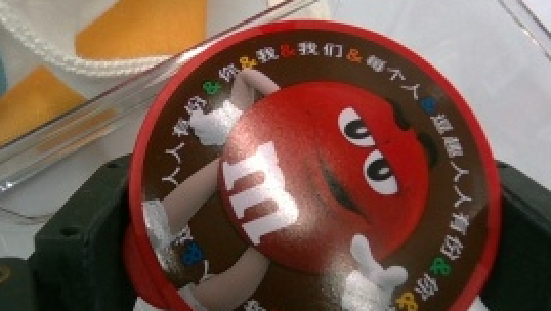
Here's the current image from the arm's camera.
Has the surface at (x=117, y=254) got more than 4 cm of space between it and the camera? -> Yes
Has the surface at (x=212, y=74) got more than 10 cm of space between it and the camera? -> No
Has the candy tub at (x=312, y=199) got more than 10 cm of space between it and the camera? -> No
Has the surface at (x=369, y=240) got more than 3.2 cm of space between it and the camera? -> Yes
Has the surface at (x=330, y=62) got more than 4 cm of space between it and the camera? -> Yes
Has the surface at (x=543, y=238) got more than 5 cm of space between it and the camera? -> Yes
In the actual world, the candy tub at (x=312, y=199) is how far from the surface at (x=543, y=238)? (Unit: centimeters) -> 3.7
Depth check: which is nearer the camera, the surface at (x=156, y=33) or the surface at (x=332, y=127)? -> surface at (x=332, y=127)
